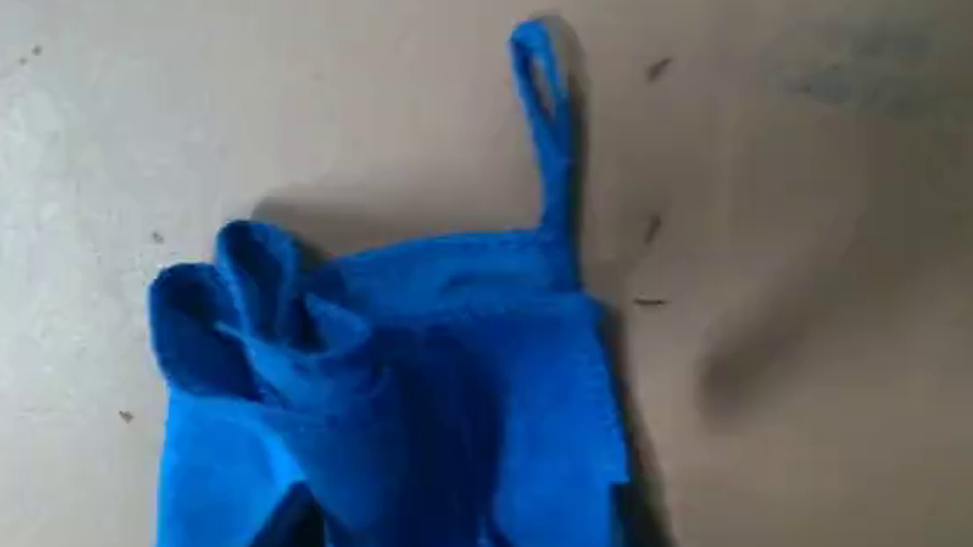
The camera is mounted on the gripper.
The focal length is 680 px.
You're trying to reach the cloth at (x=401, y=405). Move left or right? left
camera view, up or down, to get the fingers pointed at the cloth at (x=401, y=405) up
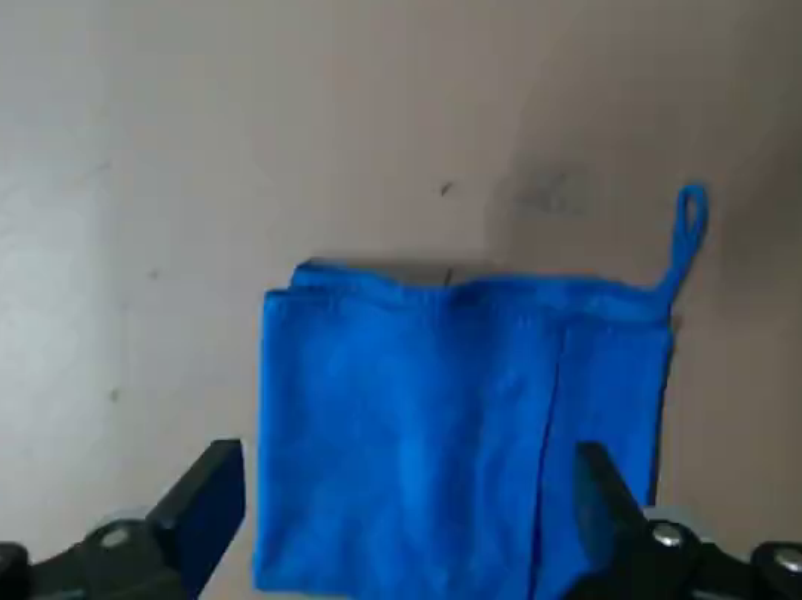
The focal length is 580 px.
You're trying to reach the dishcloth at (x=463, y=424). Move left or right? right
